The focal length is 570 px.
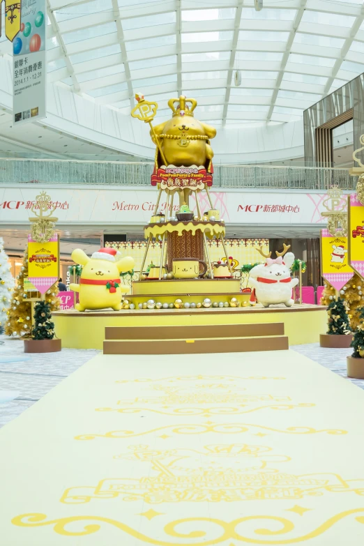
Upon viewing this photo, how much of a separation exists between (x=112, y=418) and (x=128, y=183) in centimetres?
1505

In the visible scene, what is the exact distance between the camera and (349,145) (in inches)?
884

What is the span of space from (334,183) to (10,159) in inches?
415

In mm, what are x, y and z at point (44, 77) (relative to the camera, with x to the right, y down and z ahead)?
(-1821, -2595, 7609)

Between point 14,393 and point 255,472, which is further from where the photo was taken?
point 14,393

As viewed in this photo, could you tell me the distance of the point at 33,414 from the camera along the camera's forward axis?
3.64 metres

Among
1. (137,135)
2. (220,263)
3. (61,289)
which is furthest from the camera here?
(137,135)

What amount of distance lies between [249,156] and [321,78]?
5.00 meters

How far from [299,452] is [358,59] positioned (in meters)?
20.8

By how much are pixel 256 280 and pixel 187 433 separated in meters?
6.08

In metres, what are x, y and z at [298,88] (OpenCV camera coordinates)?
(4.70, -7.42, 23.06)

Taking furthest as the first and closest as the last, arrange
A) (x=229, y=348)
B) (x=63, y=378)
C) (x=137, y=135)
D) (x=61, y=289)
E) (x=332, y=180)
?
(x=137, y=135) > (x=332, y=180) > (x=61, y=289) > (x=229, y=348) > (x=63, y=378)

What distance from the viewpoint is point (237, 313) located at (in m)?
7.80

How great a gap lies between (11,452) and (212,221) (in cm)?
745

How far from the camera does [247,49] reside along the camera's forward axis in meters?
20.3

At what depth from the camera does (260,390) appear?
14.3ft

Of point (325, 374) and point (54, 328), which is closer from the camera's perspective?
point (325, 374)

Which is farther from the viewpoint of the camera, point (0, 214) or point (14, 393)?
point (0, 214)

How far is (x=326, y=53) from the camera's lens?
67.1 ft

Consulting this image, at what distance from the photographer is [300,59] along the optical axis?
21375mm

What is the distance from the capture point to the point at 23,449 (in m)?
2.81

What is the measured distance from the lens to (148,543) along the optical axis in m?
1.72

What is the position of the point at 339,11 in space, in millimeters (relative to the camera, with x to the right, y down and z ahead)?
(4957, -8207, 17969)
